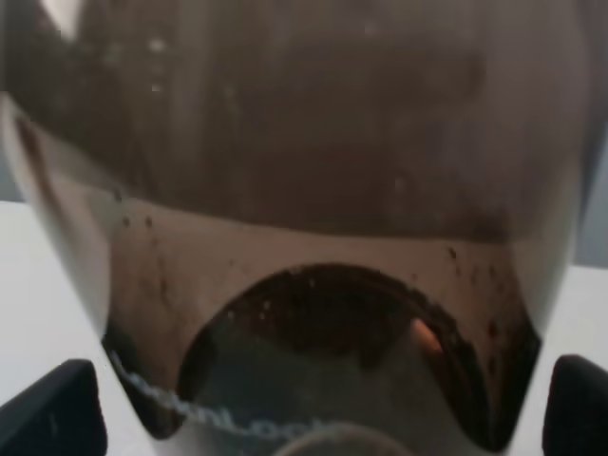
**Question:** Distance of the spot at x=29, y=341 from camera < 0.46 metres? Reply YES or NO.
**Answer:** YES

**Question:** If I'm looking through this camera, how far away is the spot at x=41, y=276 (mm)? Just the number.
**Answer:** 280

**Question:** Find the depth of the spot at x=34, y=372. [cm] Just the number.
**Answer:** 24

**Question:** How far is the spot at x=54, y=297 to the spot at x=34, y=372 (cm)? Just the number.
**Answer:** 4

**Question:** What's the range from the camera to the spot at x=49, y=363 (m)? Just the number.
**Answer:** 0.24

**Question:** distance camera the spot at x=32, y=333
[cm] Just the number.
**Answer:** 25

